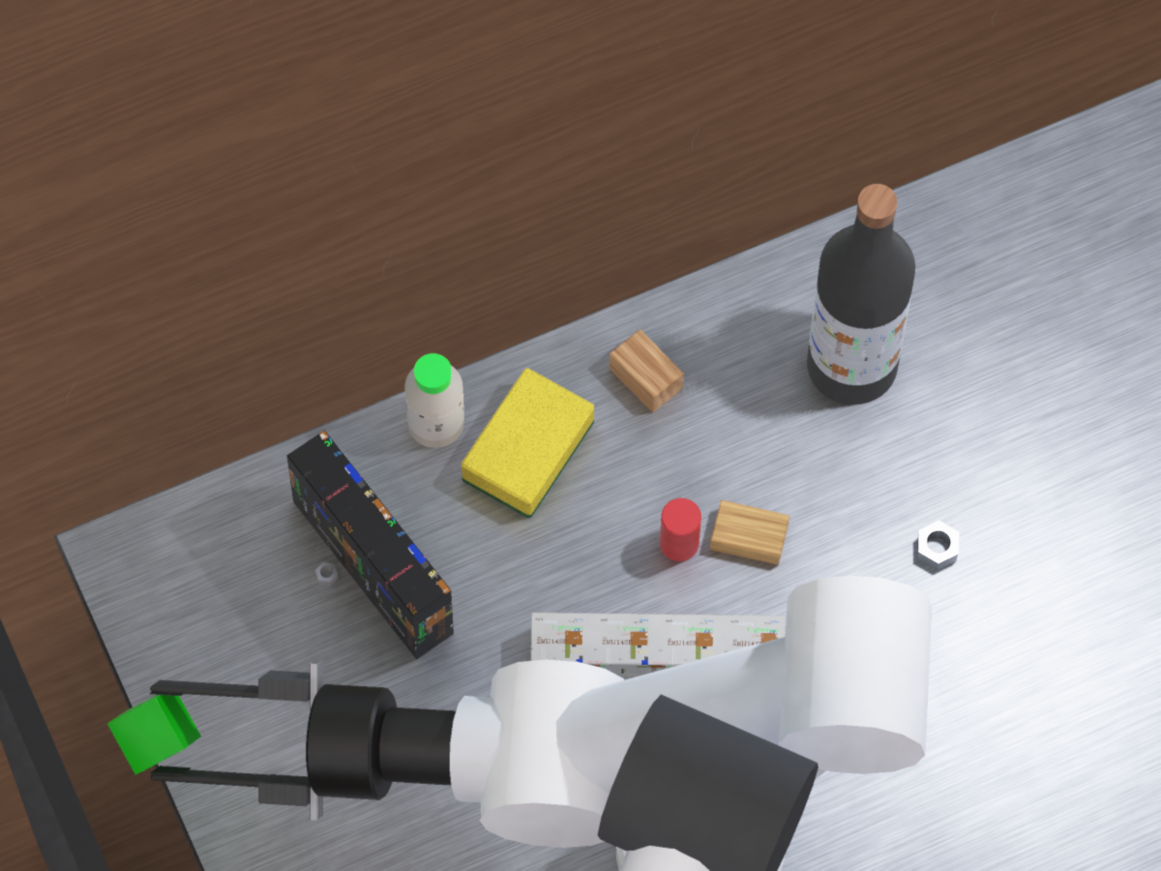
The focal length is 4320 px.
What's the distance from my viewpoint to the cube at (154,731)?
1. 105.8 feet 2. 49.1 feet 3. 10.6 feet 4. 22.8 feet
3.
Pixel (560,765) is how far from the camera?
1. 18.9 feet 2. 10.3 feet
2.
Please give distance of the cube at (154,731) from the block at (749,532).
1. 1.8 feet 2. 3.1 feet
1.
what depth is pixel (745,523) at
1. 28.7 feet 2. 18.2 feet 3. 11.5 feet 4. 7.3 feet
3.
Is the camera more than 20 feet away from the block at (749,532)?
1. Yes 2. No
2.
